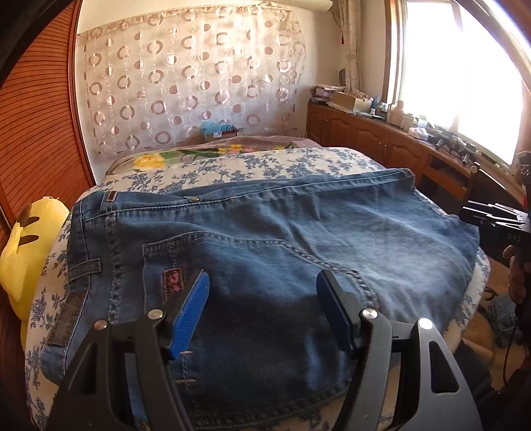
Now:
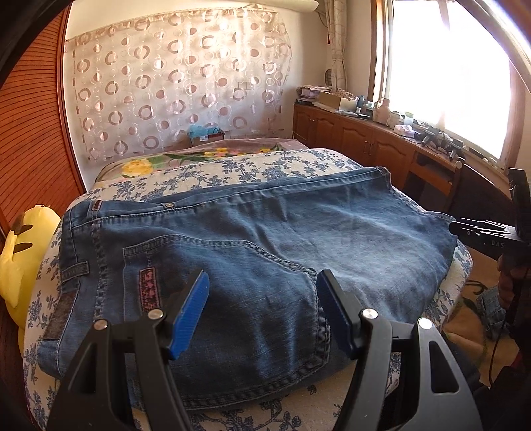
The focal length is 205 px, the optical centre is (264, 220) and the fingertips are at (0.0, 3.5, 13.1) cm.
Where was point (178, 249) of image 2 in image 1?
[209, 247]
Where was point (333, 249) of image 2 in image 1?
[369, 251]
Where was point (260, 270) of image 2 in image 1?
[302, 272]
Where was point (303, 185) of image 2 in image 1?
[335, 183]
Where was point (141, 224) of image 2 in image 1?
[163, 218]
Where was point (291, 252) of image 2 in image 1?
[329, 253]
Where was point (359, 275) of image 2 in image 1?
[400, 278]
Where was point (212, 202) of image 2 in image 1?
[242, 197]
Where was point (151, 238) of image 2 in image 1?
[176, 234]
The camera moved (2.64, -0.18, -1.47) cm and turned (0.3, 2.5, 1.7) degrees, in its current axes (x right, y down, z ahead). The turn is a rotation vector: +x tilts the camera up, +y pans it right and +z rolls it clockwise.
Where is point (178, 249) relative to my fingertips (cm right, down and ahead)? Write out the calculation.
Same point in image 1: (209, 247)
Lens distortion: too large to triangulate
Depth by eye ≈ 16.1 cm
Right of the camera ≈ -7.3 cm
Down from the camera ≈ 2.4 cm
From the fingertips = (right, down, depth) - fingertips = (-7.3, 2.4, 16.1) - (0.0, 3.5, 13.1) = (-7.3, -1.1, 3.0) cm
Between the fingers? no
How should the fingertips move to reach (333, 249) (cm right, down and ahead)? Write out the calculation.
Same point in image 1: (369, 251)
Lens distortion: too large to triangulate
Depth by eye ≈ 20.0 cm
Right of the camera ≈ 7.0 cm
Down from the camera ≈ 3.0 cm
From the fingertips = (right, down, depth) - fingertips = (7.0, 3.0, 20.0) - (0.0, 3.5, 13.1) = (7.0, -0.5, 6.9) cm
Between the fingers? no
